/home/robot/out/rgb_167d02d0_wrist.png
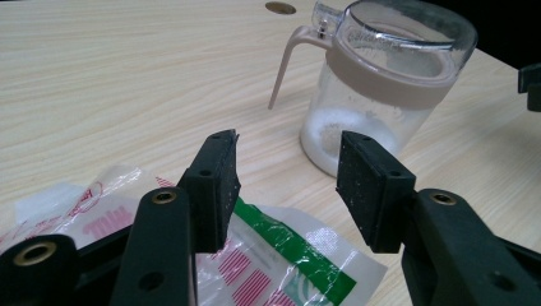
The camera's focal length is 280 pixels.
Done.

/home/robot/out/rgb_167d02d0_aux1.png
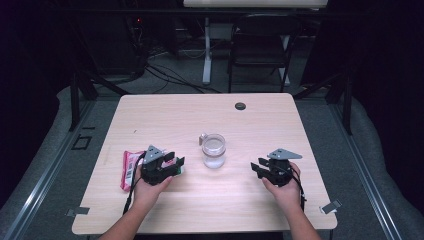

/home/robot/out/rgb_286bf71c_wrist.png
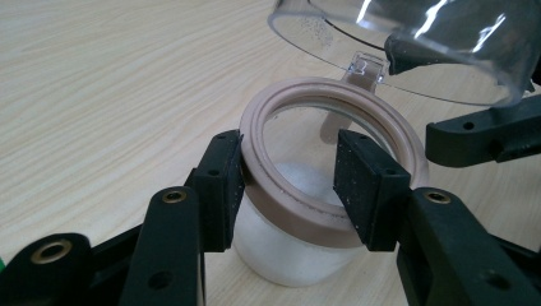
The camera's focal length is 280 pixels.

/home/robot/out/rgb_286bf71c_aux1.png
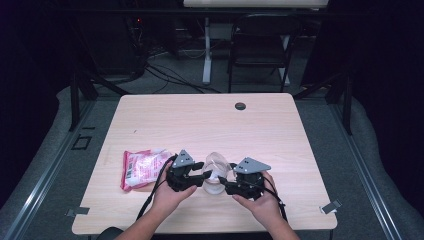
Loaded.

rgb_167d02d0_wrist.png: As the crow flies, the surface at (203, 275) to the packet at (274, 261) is 2.9 cm.
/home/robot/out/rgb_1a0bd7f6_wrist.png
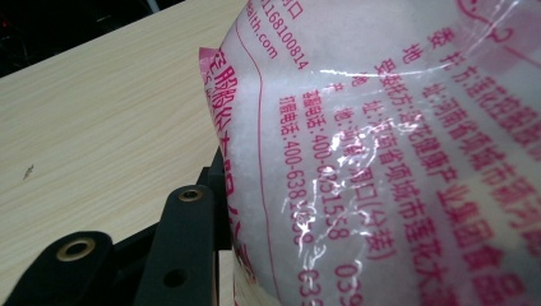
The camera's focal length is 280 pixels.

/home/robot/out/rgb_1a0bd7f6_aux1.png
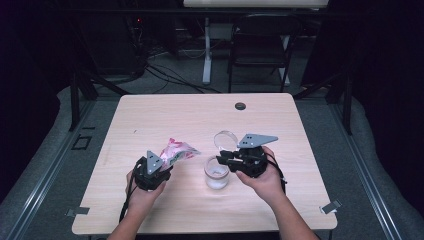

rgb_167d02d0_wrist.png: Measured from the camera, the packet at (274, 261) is 11.4 cm away.
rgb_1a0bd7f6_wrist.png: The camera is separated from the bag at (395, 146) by 6.8 cm.
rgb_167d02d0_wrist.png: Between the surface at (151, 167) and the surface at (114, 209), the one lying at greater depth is the surface at (151, 167).
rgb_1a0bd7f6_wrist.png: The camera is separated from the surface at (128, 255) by 6.6 cm.
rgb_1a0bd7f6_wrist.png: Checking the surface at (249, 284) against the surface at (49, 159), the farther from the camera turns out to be the surface at (49, 159).
